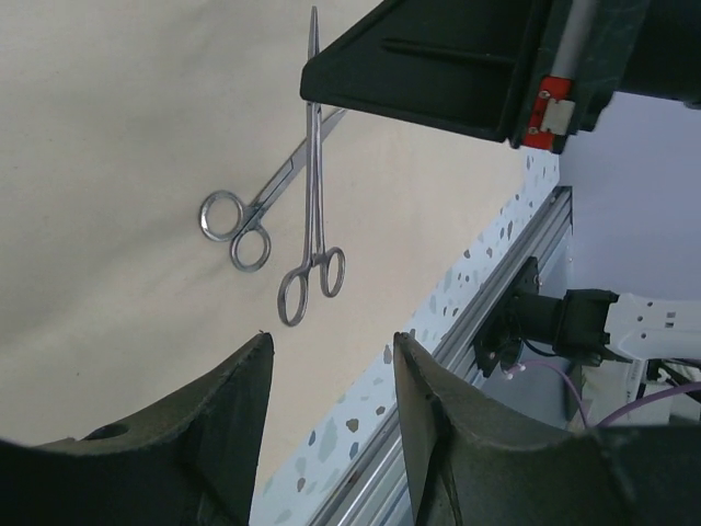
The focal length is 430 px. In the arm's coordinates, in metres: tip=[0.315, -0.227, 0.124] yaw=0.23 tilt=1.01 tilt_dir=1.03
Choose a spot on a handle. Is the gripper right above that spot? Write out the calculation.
Handle: at (256, 265)
Spot straight below the gripper: (179, 285)
Gap right in the picture ≈ 0.048 m
Gap up in the picture ≈ 0.005 m
Picture right, in the arm's axes = (cos(yaw), sin(yaw)) = (cos(0.23), sin(0.23)) = (0.974, 0.228)
Picture up, in the arm's axes = (-sin(yaw), cos(yaw)) = (-0.228, 0.974)
Move = gap right * picture right + gap up * picture up = 0.048 * (0.974, 0.228) + 0.005 * (-0.228, 0.974) = (0.046, 0.016) m
New position = tip + move = (0.315, -0.227) + (0.046, 0.016) = (0.361, -0.211) m
Length of the move = sqrt(0.046^2 + 0.016^2) = 0.049 m
Lined up (within 0.02 m)? 0.049 >= 0.02, so no
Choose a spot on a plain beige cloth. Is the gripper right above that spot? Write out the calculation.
Plain beige cloth: at (142, 106)
Spot straight below the gripper: (179, 285)
Gap right in the picture ≈ -0.012 m
Gap up in the picture ≈ 0.087 m
Picture right, in the arm's axes = (cos(yaw), sin(yaw)) = (cos(0.23), sin(0.23)) = (0.974, 0.228)
Picture up, in the arm's axes = (-sin(yaw), cos(yaw)) = (-0.228, 0.974)
Move = gap right * picture right + gap up * picture up = -0.012 * (0.974, 0.228) + 0.087 * (-0.228, 0.974) = (-0.032, 0.082) m
New position = tip + move = (0.315, -0.227) + (-0.032, 0.082) = (0.283, -0.145) m
Length of the move = sqrt((-0.032)^2 + 0.082^2) = 0.088 m
Lined up (within 0.02 m)? 0.088 >= 0.02, so no
